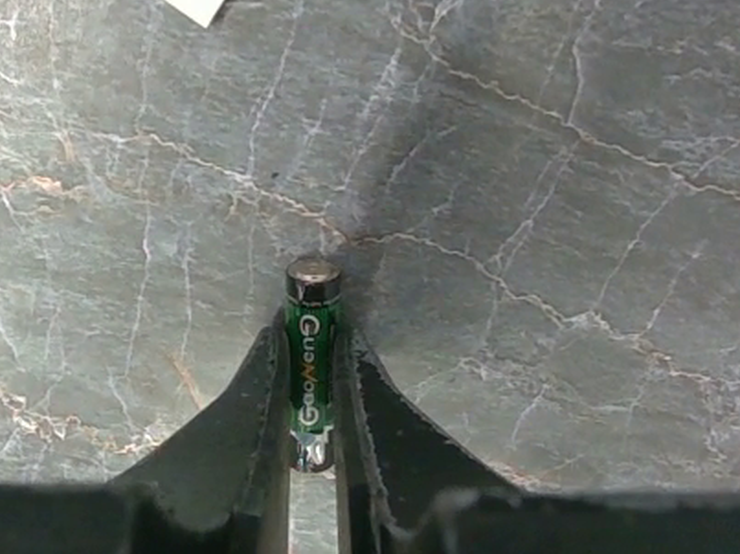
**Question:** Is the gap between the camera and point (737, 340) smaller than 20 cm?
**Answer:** Yes.

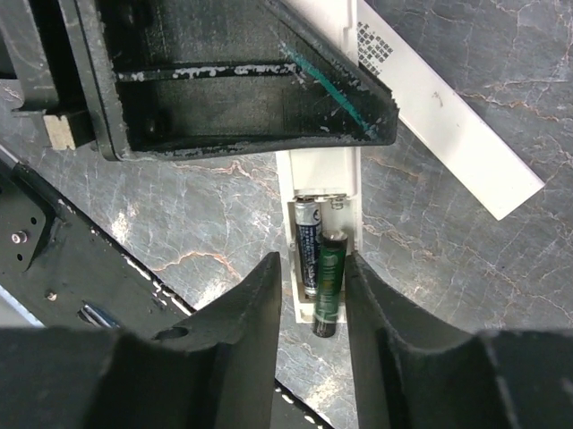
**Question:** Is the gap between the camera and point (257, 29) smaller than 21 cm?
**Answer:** Yes.

